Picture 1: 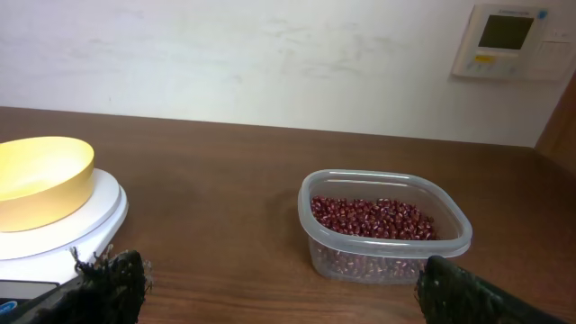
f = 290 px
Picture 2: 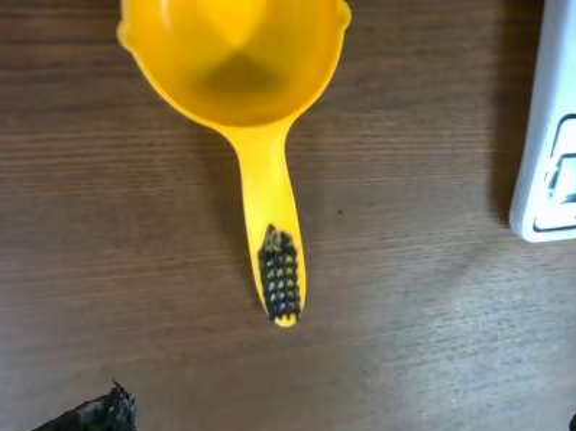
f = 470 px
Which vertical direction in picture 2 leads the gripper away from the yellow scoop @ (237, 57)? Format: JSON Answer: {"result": "down"}
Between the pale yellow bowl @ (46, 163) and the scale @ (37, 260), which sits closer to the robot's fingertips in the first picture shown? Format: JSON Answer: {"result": "scale"}
